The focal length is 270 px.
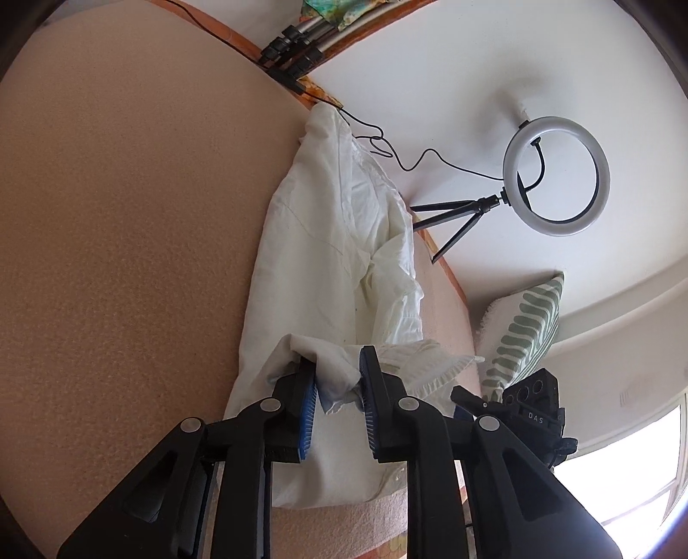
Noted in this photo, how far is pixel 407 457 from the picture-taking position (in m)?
0.06

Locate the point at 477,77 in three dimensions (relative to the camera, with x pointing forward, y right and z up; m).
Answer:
(0.314, 0.249, 0.372)

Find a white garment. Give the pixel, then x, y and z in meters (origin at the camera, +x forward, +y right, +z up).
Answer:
[327, 241], at (0.202, -0.009, 0.034)

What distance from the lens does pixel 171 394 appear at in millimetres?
104

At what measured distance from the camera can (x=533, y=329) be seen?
2.471 feet

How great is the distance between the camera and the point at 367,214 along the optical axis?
0.965 feet

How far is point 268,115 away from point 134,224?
0.693ft

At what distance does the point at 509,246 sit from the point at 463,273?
0.610ft

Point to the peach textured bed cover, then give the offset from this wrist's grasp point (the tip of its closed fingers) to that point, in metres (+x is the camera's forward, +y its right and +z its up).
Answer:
[129,215], offset (-0.021, -0.117, 0.074)

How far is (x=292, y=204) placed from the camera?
0.20 metres

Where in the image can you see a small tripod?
(557, 176)

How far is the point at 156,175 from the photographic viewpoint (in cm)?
12.9

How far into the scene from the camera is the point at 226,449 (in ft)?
0.20

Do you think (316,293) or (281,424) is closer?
(281,424)

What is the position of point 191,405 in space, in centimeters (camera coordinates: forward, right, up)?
(11.0, -7.5, -6.2)

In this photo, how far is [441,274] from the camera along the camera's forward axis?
0.63m

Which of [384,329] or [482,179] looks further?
[482,179]

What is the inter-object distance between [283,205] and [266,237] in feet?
0.12

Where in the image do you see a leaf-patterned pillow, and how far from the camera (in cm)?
(525, 327), 77.2 cm

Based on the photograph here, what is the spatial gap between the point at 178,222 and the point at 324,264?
10.7 cm
